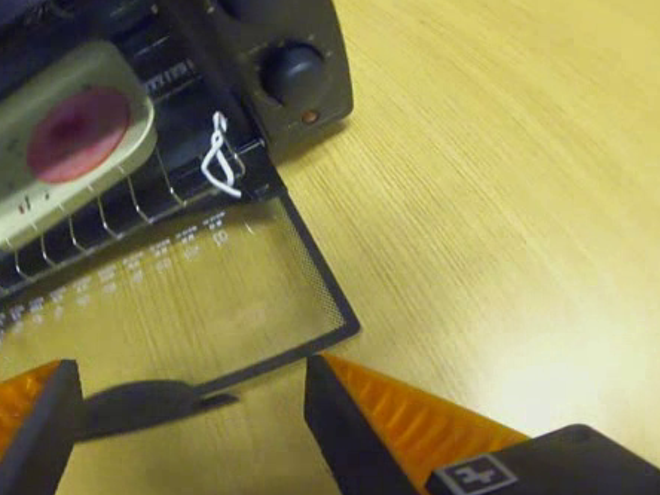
Camera distance of the wooden table @ [556, 185]? Use cm. Just the number.
Answer:
28.1
Camera distance of the black toaster oven @ [51, 6]? Use cm. Just the number.
Answer:
14.6
Camera distance of the spot at pixel [491, 82]? Use cm. Just the number.
Answer:
32.2
Camera distance of the spot at pixel [421, 202]? Use cm. Just the number.
Answer:
30.0
Camera distance of the spot at pixel [121, 360]? Use cm. Just the number.
Answer:
28.7
Camera distance of the spot at pixel [146, 201]? Use cm. Just the number.
Answer:
25.6
How much is the distance from the spot at pixel [421, 202] to the black toaster oven @ [51, 6]? Use cm. Just the number.
Answer:
23.8
